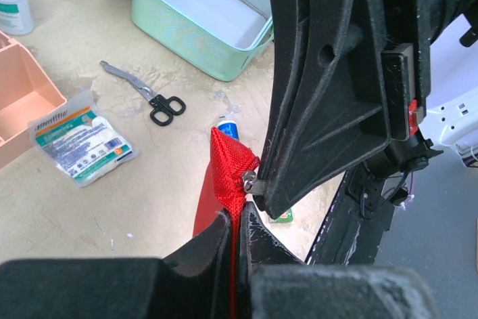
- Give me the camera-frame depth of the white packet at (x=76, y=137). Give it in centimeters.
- 38.2 centimeters
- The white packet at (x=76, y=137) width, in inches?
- 3.5 inches
